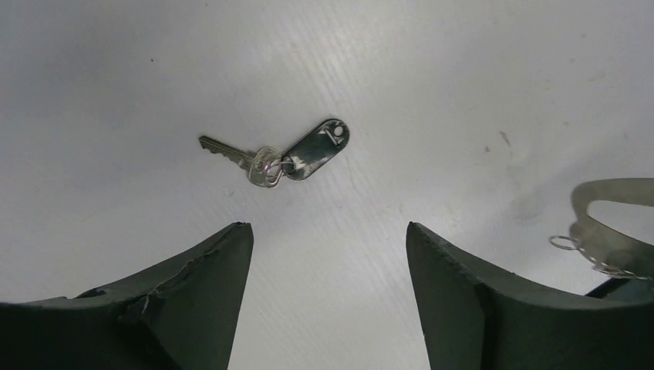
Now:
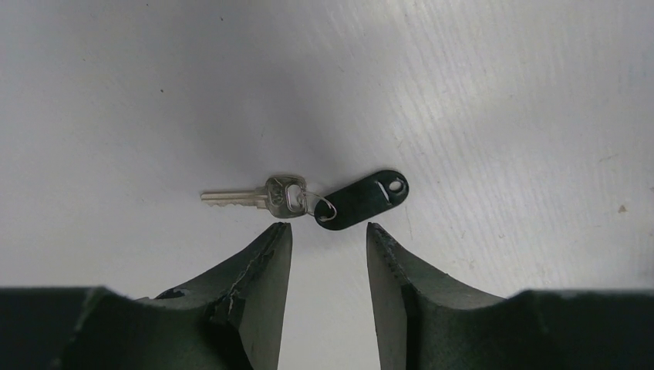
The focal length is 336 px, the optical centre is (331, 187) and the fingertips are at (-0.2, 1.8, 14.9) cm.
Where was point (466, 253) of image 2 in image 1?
[395, 197]
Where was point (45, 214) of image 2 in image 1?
out of view
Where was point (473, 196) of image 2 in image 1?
[391, 143]
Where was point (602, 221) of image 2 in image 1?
[478, 160]
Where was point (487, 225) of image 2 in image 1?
[405, 169]
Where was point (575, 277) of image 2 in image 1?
[473, 213]
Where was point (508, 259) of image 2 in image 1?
[425, 200]
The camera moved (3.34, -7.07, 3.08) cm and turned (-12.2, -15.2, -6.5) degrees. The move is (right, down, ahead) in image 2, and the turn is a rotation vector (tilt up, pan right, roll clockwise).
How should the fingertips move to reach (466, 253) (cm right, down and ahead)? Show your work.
Match in image 1: (395, 197)
Lens distortion: small
Corrected for the turn = (395, 197) rotated by (12.2, 15.2, 6.5) degrees = (499, 136)
Parallax in y = 136 - 253 = -117 px
Pixels from centre = 136 - 187 = -51 px
Depth = (focal length * move down - pixels from centre * move ahead) / parallax = (336 * (-7.07) - (-51) * 3.08) / (-117) = (-2375.52 - (-157.08)) / (-117) = -2218.44 / (-117) = 19.0 cm
Right of the camera = (x - centre x) * depth / focal length = (466 - 331) * 19.0 / 336 = 7.6 cm
Down from the camera = (y - centre y) * depth / focal length = (253 - 187) * 19.0 / 336 = 3.7 cm
Offset = (right, down, depth) - fingertips = (7.6, 3.7, 19.0) - (-0.2, 1.8, 14.9) = (7.8, 1.9, 4.1) cm
Between the fingers? no
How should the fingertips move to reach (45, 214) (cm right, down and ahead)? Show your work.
Match in image 1: out of view, so can't triangulate
Depth ≈ 18.0 cm
Right of the camera ≈ -15.6 cm
Down from the camera ≈ 1.5 cm
Offset = (right, down, depth) - fingertips = (-15.6, 1.5, 18.0) - (-0.2, 1.8, 14.9) = (-15.4, -0.3, 3.1) cm
Between the fingers? no
